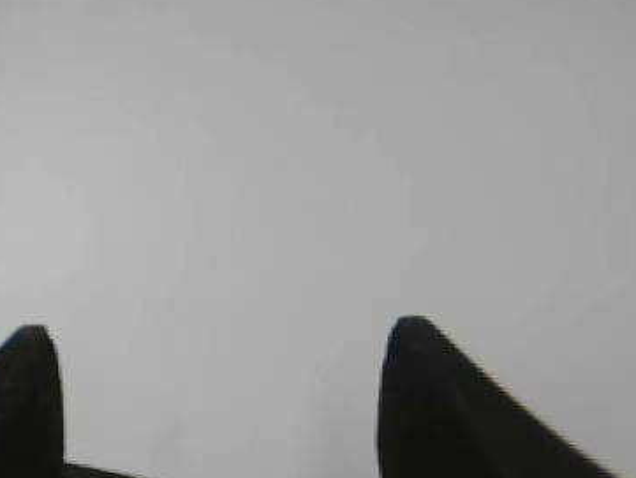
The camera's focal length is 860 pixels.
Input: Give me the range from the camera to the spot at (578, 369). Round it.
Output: 0.33 meters
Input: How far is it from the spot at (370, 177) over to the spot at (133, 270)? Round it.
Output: 0.10 meters
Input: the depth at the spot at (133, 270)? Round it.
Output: 0.32 meters
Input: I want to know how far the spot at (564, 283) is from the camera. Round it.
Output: 0.34 meters
